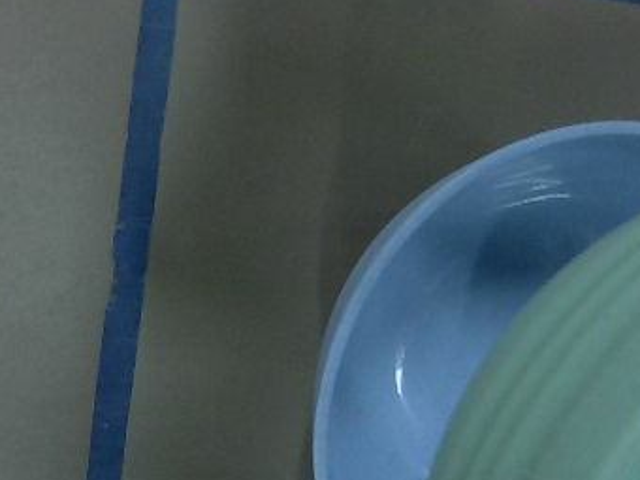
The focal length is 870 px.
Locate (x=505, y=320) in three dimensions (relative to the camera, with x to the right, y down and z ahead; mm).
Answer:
(58, 25, 270)

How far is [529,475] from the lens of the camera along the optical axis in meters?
0.11

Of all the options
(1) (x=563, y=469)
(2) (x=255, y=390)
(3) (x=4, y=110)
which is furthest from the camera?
(2) (x=255, y=390)

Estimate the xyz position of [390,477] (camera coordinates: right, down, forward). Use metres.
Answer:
(0.021, 0.071, 0.259)

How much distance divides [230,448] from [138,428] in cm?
2.9

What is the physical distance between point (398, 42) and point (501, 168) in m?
0.07

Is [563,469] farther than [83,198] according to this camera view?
No

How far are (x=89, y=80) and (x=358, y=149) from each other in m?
0.08

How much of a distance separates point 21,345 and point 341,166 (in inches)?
4.21

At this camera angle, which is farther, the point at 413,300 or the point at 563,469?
the point at 413,300

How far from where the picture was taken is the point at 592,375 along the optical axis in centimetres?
11.2

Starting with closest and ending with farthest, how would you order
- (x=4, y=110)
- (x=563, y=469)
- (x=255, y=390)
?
(x=563, y=469), (x=4, y=110), (x=255, y=390)

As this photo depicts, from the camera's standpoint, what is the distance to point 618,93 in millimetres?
283

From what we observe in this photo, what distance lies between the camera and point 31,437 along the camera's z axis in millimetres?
257

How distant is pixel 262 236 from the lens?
0.26 metres

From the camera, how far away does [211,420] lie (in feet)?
0.88

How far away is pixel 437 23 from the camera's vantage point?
26.7cm

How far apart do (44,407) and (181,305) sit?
0.05 metres

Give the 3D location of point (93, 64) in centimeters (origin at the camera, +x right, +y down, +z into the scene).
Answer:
(-6.3, -4.9, 24.8)

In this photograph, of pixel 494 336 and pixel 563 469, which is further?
pixel 494 336

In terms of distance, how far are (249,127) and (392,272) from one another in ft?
0.20

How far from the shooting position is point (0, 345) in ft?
0.83

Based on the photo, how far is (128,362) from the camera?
0.854 feet
